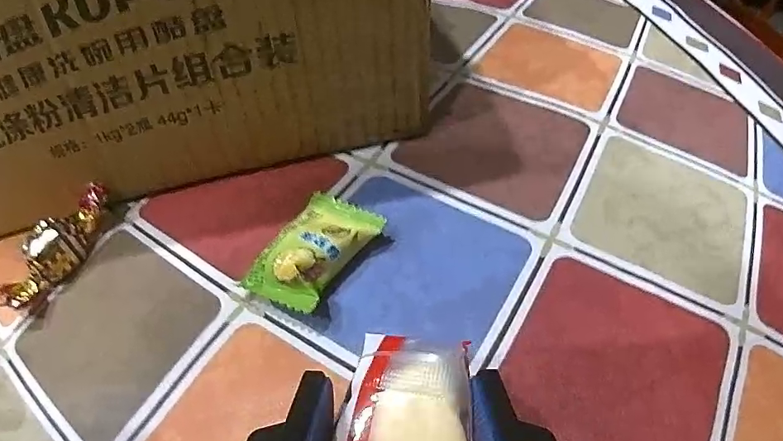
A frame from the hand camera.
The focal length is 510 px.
1. If you packed items into a bag while scanning the picture left to right, would the green packet at <311, 250> go in after the gold wrapper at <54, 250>?
yes
2. Shifting my gaze from the green packet at <311, 250> to the gold wrapper in this shot, do my eyes move right or left?
left
